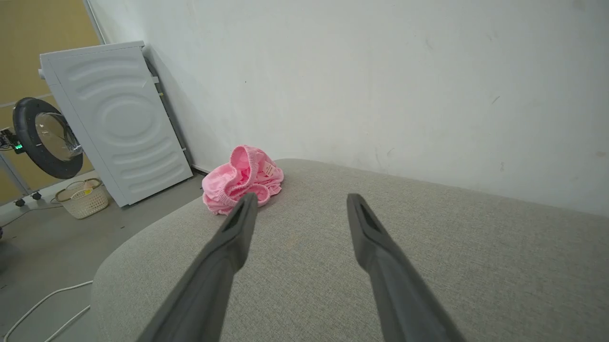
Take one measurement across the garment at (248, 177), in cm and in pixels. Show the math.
Actual size ≈ 14.6 cm
Opposite edges: (213, 212), (270, 157)
Size in the image = √((270 − 213)² + (212 − 157)²) = 79 px
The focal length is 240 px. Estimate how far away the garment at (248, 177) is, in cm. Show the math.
Distance from the camera = focal length × actual size / size in the image = 240 × 14.6 / 79 = 44.4 cm
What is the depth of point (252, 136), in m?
1.026
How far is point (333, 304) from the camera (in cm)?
22.7
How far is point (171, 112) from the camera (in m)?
1.627
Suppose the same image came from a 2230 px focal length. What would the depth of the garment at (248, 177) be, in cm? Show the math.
Distance from the camera = focal length × actual size / size in the image = 2230 × 14.6 / 79 = 412.1 cm
